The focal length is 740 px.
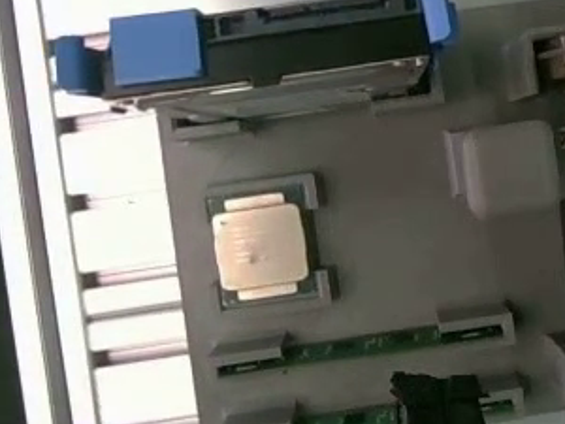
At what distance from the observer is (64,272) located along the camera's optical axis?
402mm

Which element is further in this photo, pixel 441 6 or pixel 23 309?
pixel 23 309

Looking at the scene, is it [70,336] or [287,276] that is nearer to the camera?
[287,276]

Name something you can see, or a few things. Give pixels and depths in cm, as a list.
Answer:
- upright hard drive [294, 53]: 22.2 cm
- CPU [264, 242]: 36.5 cm

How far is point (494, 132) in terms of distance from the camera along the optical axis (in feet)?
0.748

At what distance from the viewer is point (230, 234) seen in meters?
0.367

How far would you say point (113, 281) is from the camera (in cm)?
40.3

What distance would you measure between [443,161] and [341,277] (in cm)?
7.7

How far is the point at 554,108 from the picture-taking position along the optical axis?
1.123ft

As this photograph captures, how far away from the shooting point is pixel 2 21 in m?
0.396

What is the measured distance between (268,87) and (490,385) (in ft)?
0.677

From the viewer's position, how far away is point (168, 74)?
22.3 centimetres

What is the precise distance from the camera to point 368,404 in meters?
0.380

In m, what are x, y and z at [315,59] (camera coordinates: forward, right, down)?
(0.221, 0.010, -0.046)

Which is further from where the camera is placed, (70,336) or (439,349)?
(70,336)

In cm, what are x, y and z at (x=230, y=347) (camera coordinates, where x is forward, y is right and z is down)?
(37.3, -2.3, 6.4)

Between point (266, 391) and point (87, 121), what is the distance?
164mm

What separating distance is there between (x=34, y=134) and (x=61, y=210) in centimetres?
4.1
